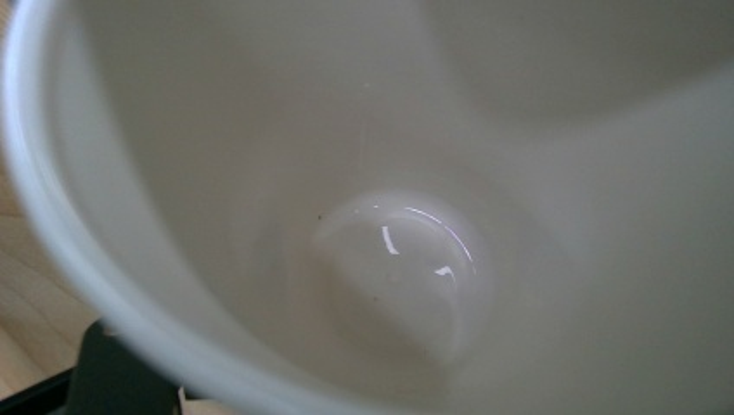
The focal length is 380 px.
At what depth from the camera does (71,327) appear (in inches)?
6.06

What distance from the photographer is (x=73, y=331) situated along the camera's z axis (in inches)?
6.03

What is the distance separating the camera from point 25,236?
0.567ft

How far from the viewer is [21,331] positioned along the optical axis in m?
0.152

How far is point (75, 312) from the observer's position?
0.517ft

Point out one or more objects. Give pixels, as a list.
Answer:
- empty mug (390,215)
